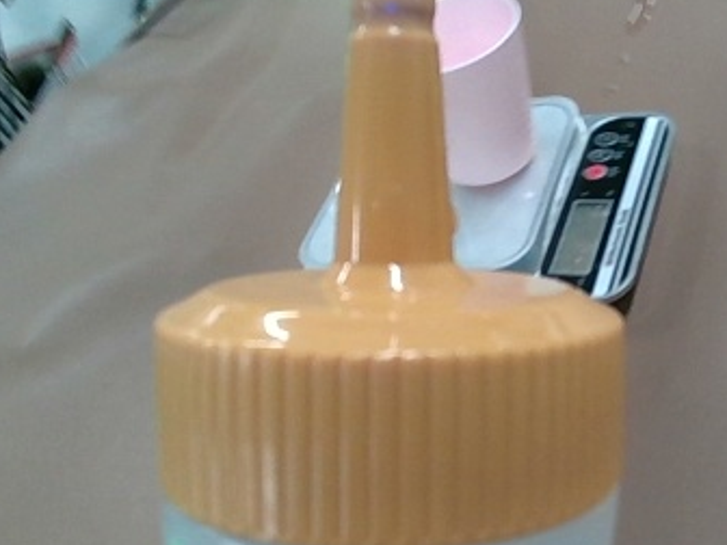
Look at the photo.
The camera's distance to the bottle near column 390, row 526 comes out to 7 centimetres.
Relative to the camera, the spot at pixel column 206, row 11 sits at a depth of 90 centimetres.
The spot at pixel column 407, row 204 and the bottle near column 390, row 526 sit about 4 centimetres from each other.
In terms of distance to the camera, between the spot at pixel column 712, row 241 and the spot at pixel column 366, row 81 the larger belongs to the spot at pixel column 712, row 241.
When the spot at pixel column 407, row 204 and the spot at pixel column 96, row 113 are compared by camera distance, the farther is the spot at pixel column 96, row 113.
The camera's distance to the spot at pixel column 165, row 437 comes out to 8 centimetres.
